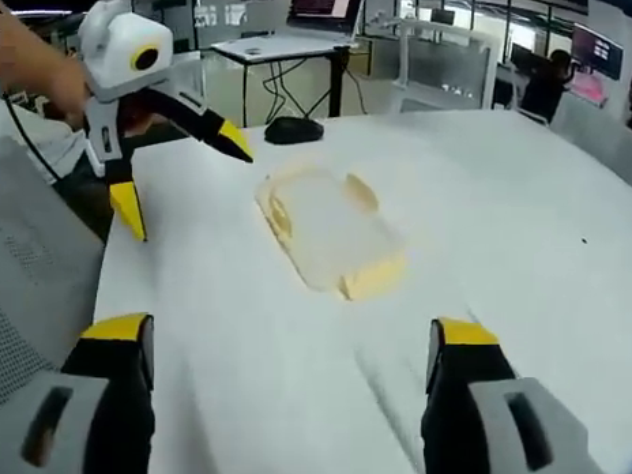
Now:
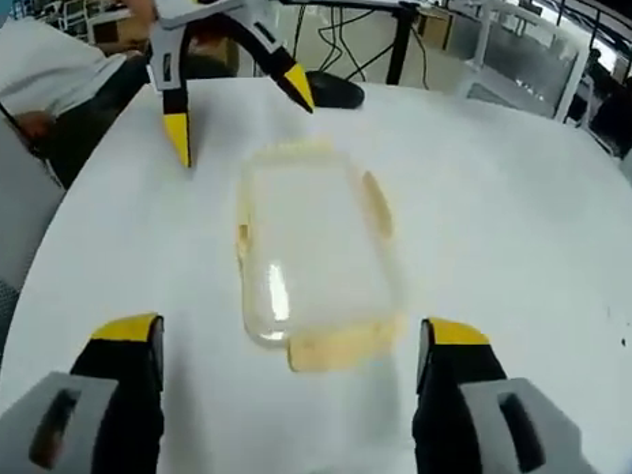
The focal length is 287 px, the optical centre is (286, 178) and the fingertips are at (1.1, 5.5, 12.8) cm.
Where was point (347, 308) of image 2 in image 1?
[366, 257]
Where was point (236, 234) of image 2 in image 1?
[275, 230]
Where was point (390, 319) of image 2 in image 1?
[395, 260]
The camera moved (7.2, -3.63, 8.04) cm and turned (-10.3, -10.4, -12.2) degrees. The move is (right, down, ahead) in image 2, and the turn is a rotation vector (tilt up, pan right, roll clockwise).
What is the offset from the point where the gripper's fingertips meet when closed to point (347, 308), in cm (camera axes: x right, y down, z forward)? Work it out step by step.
Same point in image 1: (366, 257)
Lens distortion: large, but it has little effect on this depth
Corrected for the turn = (366, 257) rotated by (10.3, 10.4, 12.2) degrees = (407, 228)
Shift in y = 228 - 308 = -80 px
Pixels from centre = 228 - 178 = 50 px
Depth = (focal length * move down - pixels from centre * move ahead) / shift = (287 * (-3.63) - 50 * 8.04) / (-80) = (-1041.81 - 402) / (-80) = -1443.81 / (-80) = 18.0 cm
Right of the camera ~ 4.2 cm
Down from the camera ~ 8.9 cm
From the fingertips = (right, down, depth) - fingertips = (4.2, 8.9, 18.0) - (1.1, 5.5, 12.8) = (3.1, 3.4, 5.2) cm
Would the fingertips close on that exact spot? no
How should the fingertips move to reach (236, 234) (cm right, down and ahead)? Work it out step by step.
Same point in image 1: (275, 230)
Lens distortion: small
Corrected for the turn = (275, 230) rotated by (10.3, 10.4, 12.2) degrees = (322, 180)
Shift in x = 322 - 236 = 86 px
Pixels from centre = 322 - 286 = 36 px
Depth = (focal length * move right - pixels from centre * move ahead) / shift = (287 * 7.2 - 36 * 8.04) / 86 = (2066.4 - 289.44) / 86 = 1776.96 / 86 = 20.7 cm
Right of the camera = (x - centre x) * depth / focal length = (236 - 286) * 20.7 / 287 = -3.6 cm
Down from the camera = (y - centre y) * depth / focal length = (234 - 178) * 20.7 / 287 = 4.0 cm
From the fingertips = (right, down, depth) - fingertips = (-3.6, 4.0, 20.7) - (1.1, 5.5, 12.8) = (-4.7, -1.5, 7.9) cm
Would the fingertips close on that exact spot? no
